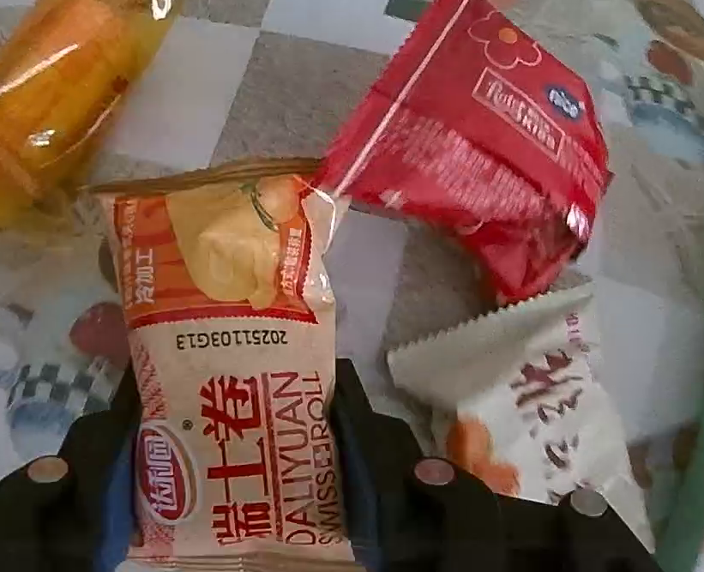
### Distance of the spot at pixel (624, 447) from the lens?
It's 5.2 inches away.

### Distance of the spot at pixel (229, 482) from the lens?
It's 3.3 inches away.

### Distance of the spot at pixel (129, 544) from the lens?
It's 3.0 inches away.

### Distance of the spot at pixel (667, 332) from the lens?
It's 6.2 inches away.

